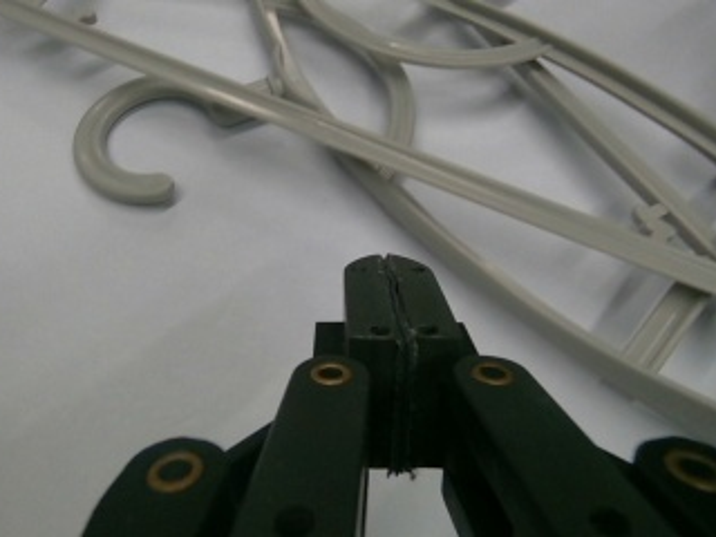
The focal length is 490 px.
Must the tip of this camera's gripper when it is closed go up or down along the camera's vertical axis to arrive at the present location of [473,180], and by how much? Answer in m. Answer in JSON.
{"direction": "up", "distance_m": 0.037}

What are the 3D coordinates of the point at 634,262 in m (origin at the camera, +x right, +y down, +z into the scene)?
(0.085, -0.002, 0.154)

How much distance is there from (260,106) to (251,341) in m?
0.085

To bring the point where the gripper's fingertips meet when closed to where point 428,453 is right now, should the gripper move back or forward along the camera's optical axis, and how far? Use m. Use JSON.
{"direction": "back", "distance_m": 0.034}

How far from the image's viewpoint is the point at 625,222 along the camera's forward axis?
0.621 ft

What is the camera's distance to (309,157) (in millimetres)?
190

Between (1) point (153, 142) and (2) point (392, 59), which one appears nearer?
(1) point (153, 142)

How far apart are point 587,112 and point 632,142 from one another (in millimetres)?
31

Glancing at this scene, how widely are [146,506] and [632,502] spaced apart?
50mm

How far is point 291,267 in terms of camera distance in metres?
0.166

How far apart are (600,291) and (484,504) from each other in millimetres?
128

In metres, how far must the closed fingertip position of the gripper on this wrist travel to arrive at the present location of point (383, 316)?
0.026

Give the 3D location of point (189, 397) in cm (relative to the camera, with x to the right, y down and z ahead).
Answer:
(-5.0, 3.8, 14.2)

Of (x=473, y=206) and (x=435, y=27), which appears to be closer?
(x=473, y=206)

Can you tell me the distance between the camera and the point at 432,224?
17.1cm

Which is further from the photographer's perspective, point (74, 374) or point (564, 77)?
point (564, 77)

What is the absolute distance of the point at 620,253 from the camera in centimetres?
15.4

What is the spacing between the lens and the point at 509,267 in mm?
174

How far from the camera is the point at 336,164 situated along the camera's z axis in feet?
0.622

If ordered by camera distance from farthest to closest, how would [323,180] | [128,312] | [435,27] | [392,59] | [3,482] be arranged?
[435,27], [392,59], [323,180], [128,312], [3,482]

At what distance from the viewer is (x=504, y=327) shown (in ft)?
0.534

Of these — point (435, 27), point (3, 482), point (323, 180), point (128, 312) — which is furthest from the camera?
point (435, 27)

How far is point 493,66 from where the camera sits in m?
0.206

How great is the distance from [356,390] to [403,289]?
0.031 metres

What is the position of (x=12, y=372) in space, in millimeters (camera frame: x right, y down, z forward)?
(-104, 31, 140)

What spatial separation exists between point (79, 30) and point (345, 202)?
0.435 ft

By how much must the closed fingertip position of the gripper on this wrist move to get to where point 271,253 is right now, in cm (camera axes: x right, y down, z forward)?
(-3.4, -1.3, 5.4)
